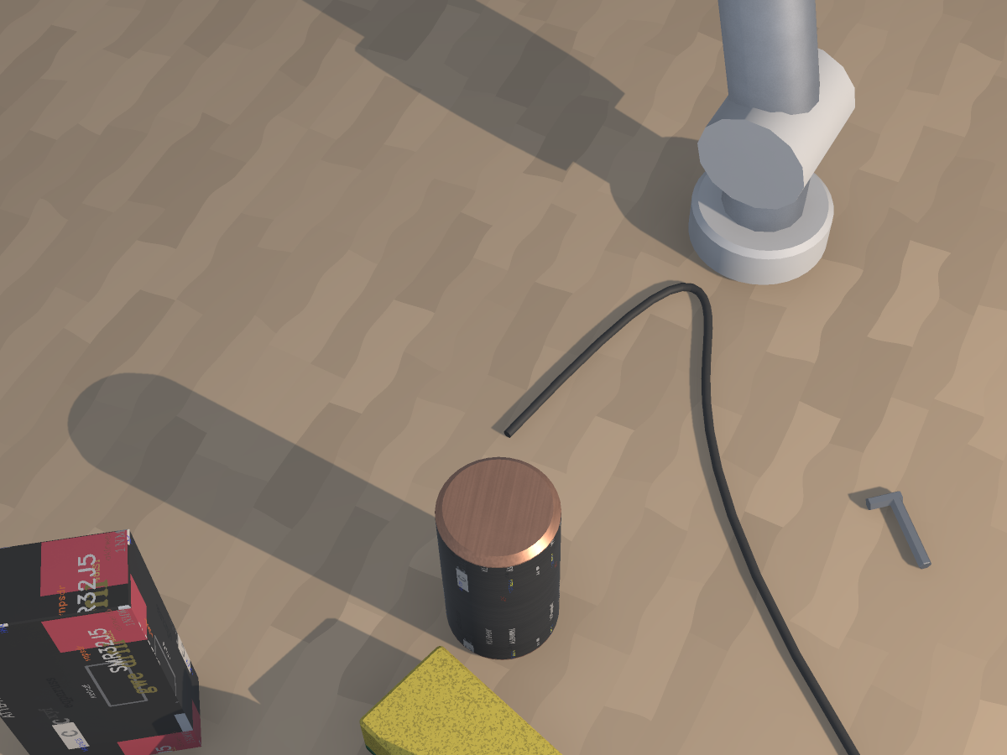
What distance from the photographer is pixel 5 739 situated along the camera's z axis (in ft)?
2.743

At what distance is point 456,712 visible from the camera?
800 mm

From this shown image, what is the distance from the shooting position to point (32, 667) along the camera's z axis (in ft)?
2.363

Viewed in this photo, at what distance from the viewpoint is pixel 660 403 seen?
956 millimetres

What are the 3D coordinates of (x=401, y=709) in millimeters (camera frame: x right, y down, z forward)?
(-55, 178, 802)

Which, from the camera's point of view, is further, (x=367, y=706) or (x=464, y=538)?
(x=367, y=706)

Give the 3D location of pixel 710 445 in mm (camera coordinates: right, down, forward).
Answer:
(129, 43, 931)

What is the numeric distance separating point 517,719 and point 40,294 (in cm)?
45.8

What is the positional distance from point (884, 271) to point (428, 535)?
36.4cm

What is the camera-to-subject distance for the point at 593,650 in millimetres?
860

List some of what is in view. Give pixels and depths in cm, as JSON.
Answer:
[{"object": "can", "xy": [500, 556], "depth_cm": 75.8}]

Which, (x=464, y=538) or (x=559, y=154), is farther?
(x=559, y=154)

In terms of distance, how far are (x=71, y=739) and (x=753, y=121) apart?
0.527m

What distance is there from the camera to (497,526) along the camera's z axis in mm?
768

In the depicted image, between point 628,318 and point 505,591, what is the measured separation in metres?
0.269

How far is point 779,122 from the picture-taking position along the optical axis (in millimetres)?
901

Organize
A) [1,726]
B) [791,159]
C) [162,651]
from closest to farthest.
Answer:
[162,651] → [1,726] → [791,159]

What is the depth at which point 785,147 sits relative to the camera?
2.954 ft
